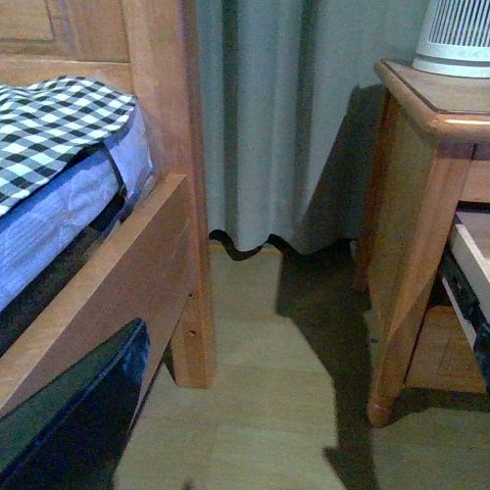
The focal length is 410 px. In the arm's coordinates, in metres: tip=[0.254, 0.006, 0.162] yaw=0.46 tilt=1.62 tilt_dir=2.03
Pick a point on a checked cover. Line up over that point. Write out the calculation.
Checked cover: at (18, 134)
Going straight down, the gripper lands: below the image
Gap right in the image ≈ -0.189 m
Gap up in the image ≈ 0.211 m
Image right, in the arm's axes = (cos(yaw), sin(yaw)) = (cos(0.46), sin(0.46)) = (0.896, 0.444)
Image up, in the arm's axes = (-sin(yaw), cos(yaw)) = (-0.444, 0.896)
Move = gap right × image right + gap up × image up = -0.189 × (0.896, 0.444) + 0.211 × (-0.444, 0.896) = (-0.263, 0.105) m
Goal = tip + move = (0.254, 0.006) + (-0.263, 0.105) = (-0.009, 0.111) m
Length of the move = √((-0.263)² + 0.105²) = 0.283 m
Already lined up (within 0.02 m)? 0.283 ≥ 0.02, so no
